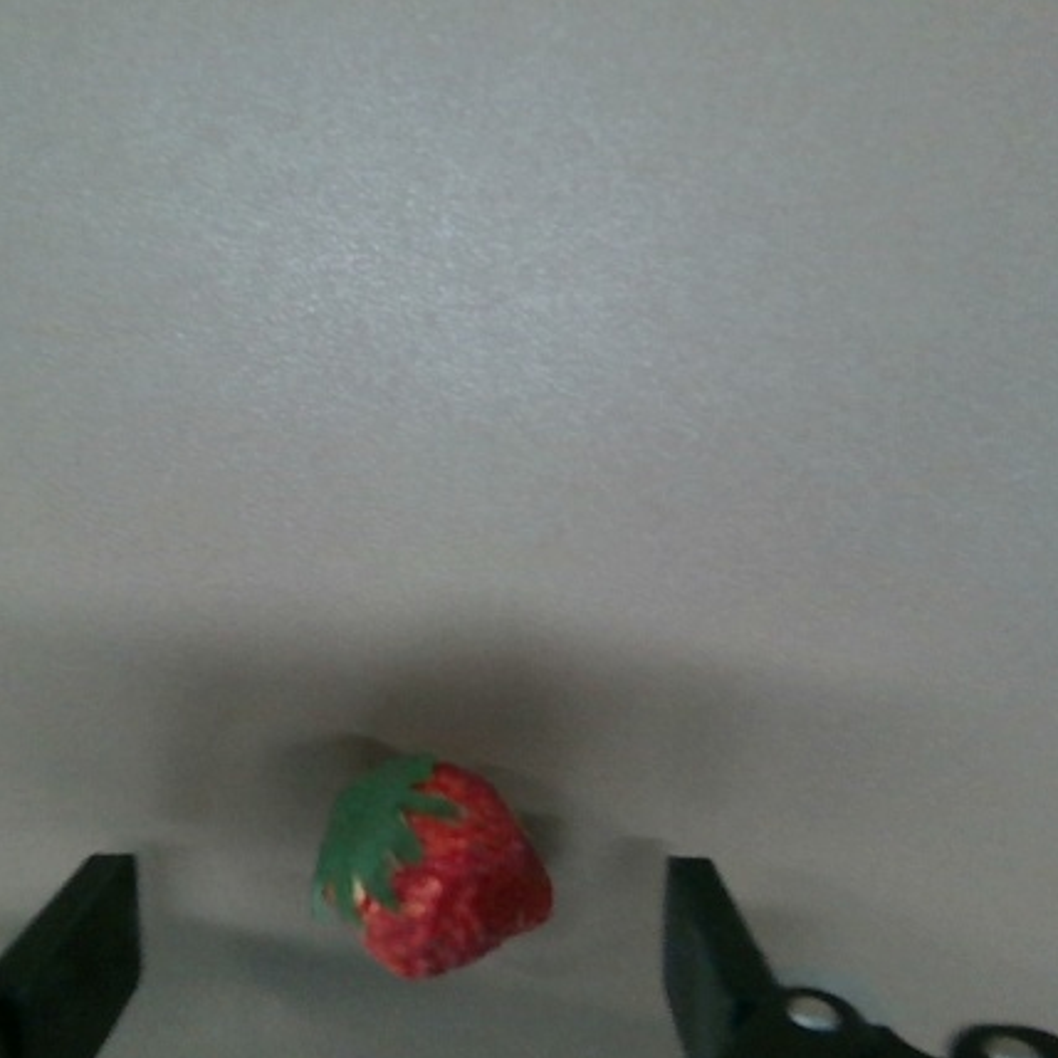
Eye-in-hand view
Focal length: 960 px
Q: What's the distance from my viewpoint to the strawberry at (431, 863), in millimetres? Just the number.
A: 133
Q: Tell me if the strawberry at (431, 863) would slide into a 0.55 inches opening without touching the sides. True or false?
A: false
